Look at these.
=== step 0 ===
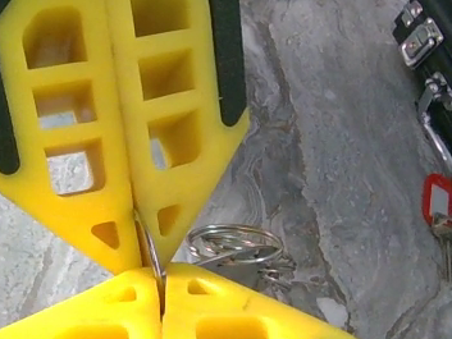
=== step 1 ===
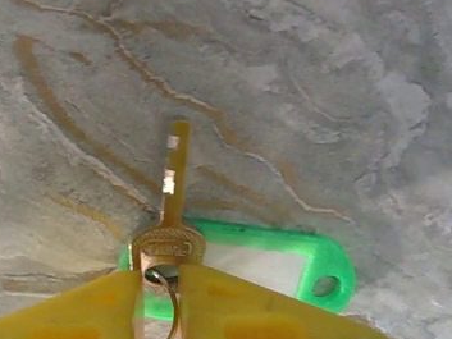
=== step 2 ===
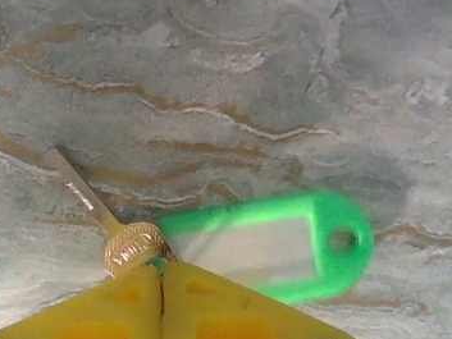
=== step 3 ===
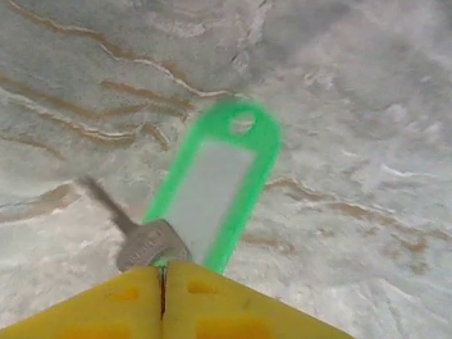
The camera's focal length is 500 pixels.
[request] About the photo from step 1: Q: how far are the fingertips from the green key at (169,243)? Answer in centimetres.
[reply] 0.9 cm.
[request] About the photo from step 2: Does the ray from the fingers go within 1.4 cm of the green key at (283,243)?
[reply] No.
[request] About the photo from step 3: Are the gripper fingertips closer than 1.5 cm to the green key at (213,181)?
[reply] No.
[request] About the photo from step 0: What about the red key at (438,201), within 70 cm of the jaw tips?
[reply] Yes.
